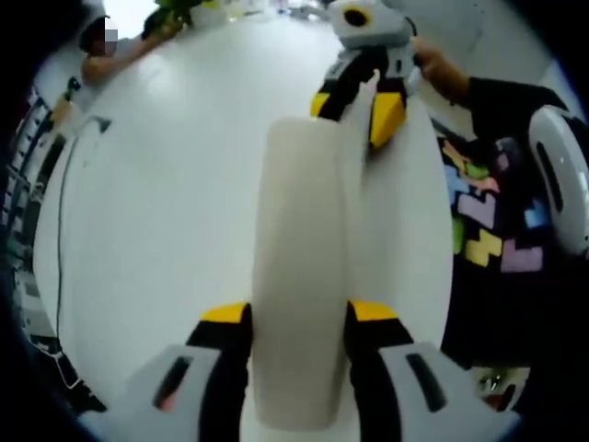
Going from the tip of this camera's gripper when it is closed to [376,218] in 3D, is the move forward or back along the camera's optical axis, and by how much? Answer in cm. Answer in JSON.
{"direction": "forward", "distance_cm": 2.3}

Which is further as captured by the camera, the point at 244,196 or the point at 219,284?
the point at 244,196

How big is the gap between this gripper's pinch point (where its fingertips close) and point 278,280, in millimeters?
25

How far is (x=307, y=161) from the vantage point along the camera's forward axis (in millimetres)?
127

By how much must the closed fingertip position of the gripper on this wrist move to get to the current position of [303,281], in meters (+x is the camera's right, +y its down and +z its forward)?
(0.004, -0.014, -0.018)

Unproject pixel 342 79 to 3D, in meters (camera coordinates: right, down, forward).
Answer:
(0.043, -0.138, 0.154)

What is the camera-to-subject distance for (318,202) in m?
0.120

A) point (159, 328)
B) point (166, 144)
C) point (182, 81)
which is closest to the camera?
point (159, 328)

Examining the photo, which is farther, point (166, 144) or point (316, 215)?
point (166, 144)

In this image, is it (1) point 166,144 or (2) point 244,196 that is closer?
(2) point 244,196

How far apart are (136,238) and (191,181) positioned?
3.40 inches

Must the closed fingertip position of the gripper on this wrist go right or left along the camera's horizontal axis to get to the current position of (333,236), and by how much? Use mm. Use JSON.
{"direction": "right", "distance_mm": 23}

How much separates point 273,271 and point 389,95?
0.520 ft

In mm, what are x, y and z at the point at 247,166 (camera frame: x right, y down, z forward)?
(-48, -46, 164)

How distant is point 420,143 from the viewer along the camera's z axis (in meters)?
0.176

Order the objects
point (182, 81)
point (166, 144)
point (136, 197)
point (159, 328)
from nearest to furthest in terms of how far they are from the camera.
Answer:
point (159, 328)
point (136, 197)
point (166, 144)
point (182, 81)

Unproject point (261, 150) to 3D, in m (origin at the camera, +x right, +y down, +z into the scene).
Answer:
(-0.036, -0.062, 0.170)

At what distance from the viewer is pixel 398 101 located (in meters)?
0.118

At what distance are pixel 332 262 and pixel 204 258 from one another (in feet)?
0.327

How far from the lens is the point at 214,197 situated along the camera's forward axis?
0.508 feet

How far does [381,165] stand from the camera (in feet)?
0.539

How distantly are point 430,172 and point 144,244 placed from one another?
0.973 feet

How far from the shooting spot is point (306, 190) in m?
0.121

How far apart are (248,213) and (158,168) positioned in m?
0.129

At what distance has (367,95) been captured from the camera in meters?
0.188

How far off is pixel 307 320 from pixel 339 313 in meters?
0.019

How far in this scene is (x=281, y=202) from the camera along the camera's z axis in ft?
0.389
